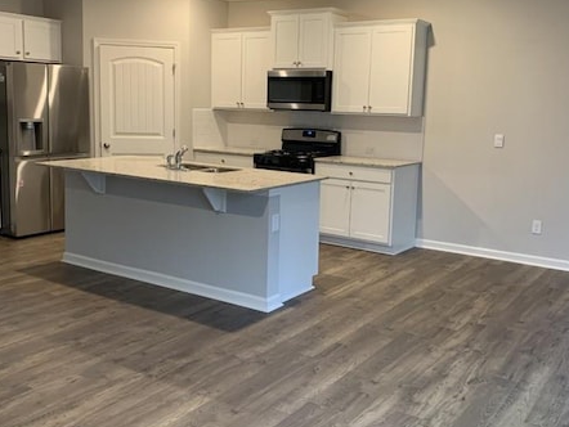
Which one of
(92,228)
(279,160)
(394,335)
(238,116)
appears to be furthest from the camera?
(238,116)

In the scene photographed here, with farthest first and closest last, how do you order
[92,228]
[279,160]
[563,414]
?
[279,160] → [92,228] → [563,414]

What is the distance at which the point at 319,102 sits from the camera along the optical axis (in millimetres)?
6136

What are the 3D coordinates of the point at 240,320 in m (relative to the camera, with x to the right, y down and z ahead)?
(-0.29, 0.70, 3.98)

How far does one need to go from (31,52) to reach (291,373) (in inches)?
186

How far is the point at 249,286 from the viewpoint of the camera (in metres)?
4.22

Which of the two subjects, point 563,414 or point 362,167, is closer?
point 563,414

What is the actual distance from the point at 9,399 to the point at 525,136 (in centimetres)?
456

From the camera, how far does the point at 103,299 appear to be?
432 cm

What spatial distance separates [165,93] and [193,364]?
13.2 feet

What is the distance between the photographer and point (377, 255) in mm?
5759

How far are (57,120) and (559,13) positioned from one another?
15.9ft

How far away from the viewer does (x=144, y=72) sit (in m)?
6.50

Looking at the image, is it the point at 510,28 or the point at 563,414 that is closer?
the point at 563,414

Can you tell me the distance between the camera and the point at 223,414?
9.29ft

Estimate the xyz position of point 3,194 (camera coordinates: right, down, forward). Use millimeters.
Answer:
(-2790, -187, 5966)

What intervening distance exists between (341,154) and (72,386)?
13.4 feet

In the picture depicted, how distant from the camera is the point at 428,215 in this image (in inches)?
238

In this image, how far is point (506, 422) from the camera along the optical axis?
2839 mm

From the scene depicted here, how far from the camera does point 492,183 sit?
565 cm

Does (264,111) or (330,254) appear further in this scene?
(264,111)

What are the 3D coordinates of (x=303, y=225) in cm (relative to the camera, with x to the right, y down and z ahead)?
(14, 9, 441)

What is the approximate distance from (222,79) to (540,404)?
5.01 meters
